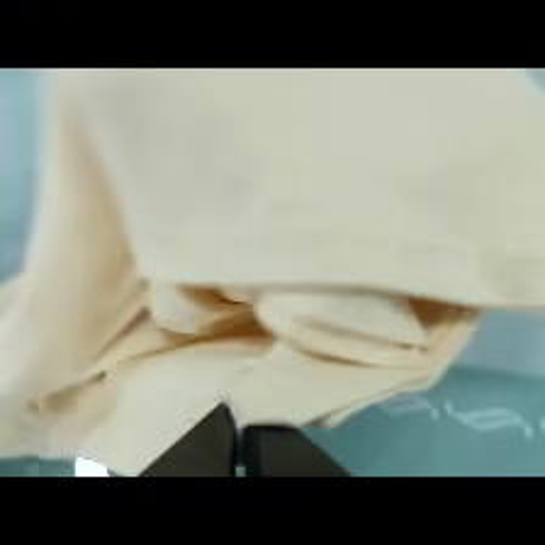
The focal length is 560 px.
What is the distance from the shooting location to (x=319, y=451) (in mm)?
146

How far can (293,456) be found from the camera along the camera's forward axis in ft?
0.468

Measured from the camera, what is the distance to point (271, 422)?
168mm

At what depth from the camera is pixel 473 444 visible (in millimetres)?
220

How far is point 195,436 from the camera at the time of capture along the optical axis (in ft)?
0.510

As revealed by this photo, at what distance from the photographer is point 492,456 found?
21.7cm

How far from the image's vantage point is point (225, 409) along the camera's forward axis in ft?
0.586

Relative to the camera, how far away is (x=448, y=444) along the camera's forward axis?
0.740 feet
